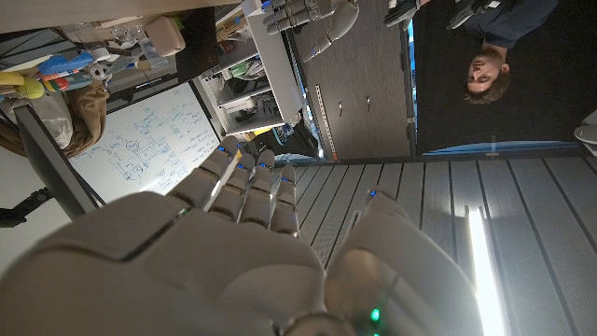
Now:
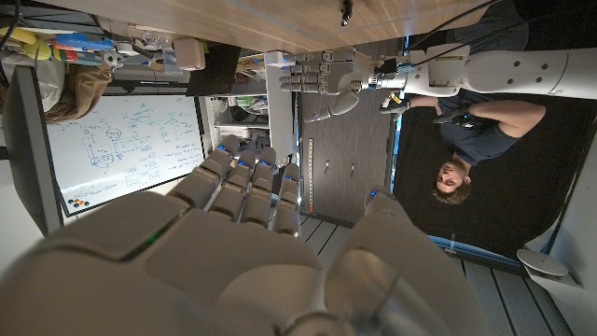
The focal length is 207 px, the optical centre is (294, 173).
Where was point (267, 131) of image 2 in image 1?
[270, 93]
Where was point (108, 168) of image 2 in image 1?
[141, 178]
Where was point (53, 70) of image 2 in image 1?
[55, 103]
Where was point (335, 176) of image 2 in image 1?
[352, 116]
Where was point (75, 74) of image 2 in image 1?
[75, 100]
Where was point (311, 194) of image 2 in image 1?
[331, 142]
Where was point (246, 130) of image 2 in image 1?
[250, 99]
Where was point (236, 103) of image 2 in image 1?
[231, 74]
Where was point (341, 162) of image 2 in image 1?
[355, 99]
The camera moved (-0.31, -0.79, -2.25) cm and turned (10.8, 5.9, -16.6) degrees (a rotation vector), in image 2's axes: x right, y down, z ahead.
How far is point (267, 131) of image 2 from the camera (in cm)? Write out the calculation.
Match in image 1: (270, 93)
Lens distortion: small, but non-square pixels can throw off triangulation
Depth ≈ 226.2 cm
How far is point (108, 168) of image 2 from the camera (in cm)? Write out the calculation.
Match in image 1: (141, 178)
Lens distortion: small
Corrected for the turn = (141, 178) rotated by (-10.8, -5.9, 16.6) degrees = (105, 168)
Shift in x = 105 - 108 = -3 px, too small to triangulate
Depth ≈ 162.5 cm
